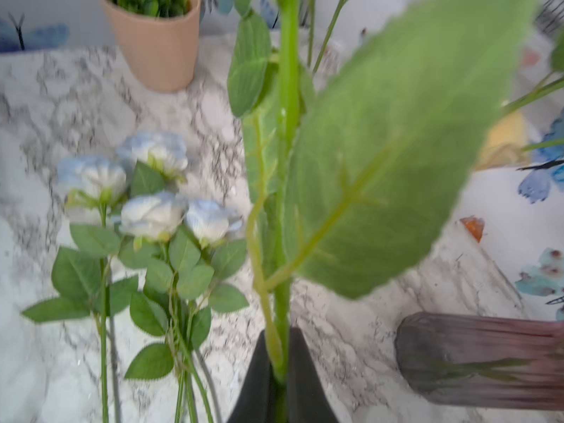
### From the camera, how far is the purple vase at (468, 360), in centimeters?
About 25.1 cm.

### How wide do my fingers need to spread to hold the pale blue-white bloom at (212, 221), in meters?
About 0.046 m.

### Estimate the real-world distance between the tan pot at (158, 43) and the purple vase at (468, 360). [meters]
About 0.525 m.

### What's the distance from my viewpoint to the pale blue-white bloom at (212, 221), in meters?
About 0.281 m.

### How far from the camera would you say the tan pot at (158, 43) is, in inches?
About 12.9 in.

